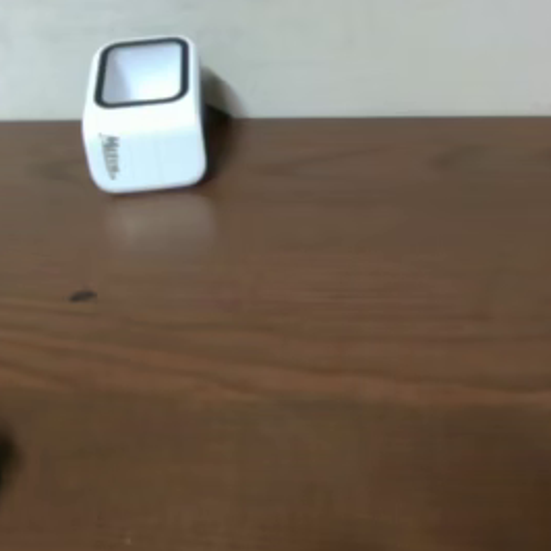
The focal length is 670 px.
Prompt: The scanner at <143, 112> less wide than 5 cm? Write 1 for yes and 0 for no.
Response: 0

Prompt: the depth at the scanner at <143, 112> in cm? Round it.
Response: ~49 cm

